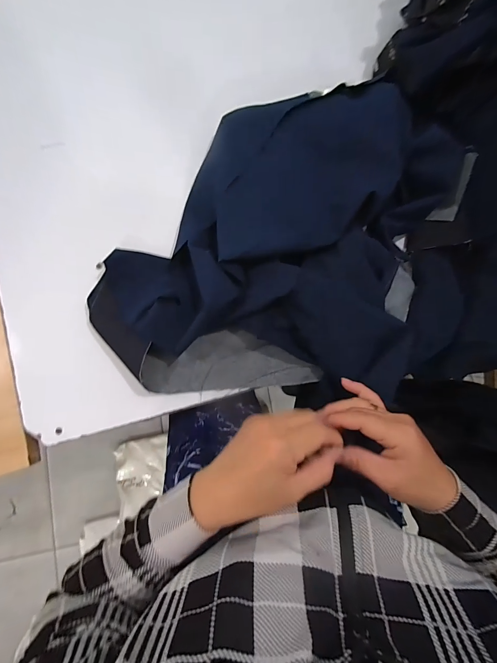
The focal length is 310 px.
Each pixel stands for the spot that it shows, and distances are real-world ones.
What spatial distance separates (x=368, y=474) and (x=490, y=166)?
1.339 feet

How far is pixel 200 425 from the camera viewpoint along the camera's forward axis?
458 mm

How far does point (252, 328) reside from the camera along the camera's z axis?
400mm

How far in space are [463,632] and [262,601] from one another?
0.126 meters

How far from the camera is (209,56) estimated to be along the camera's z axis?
54.8 cm

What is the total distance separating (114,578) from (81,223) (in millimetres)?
474

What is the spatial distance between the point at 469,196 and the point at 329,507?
428 millimetres

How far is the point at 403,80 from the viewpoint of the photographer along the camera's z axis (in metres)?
0.428

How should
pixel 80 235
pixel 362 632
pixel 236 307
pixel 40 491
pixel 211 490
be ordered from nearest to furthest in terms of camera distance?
pixel 362 632 → pixel 211 490 → pixel 236 307 → pixel 80 235 → pixel 40 491

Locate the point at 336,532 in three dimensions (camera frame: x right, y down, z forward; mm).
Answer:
(69, 156, 243)

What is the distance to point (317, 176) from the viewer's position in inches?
15.23

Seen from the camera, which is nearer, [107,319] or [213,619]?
[213,619]

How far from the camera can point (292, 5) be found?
53.7 cm

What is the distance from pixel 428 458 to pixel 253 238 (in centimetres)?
30.3

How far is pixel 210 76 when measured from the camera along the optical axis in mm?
551

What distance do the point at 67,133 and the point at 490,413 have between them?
0.854 m

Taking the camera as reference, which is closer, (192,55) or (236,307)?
(236,307)

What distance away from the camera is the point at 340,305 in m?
0.383

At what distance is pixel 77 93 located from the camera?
500 millimetres

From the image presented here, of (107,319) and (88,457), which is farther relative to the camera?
(88,457)

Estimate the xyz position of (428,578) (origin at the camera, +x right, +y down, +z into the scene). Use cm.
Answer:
(13.1, 17.9, 22.6)

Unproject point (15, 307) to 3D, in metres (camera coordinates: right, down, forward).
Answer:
(-0.316, -0.032, 0.422)

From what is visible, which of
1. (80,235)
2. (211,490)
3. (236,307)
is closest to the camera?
(211,490)
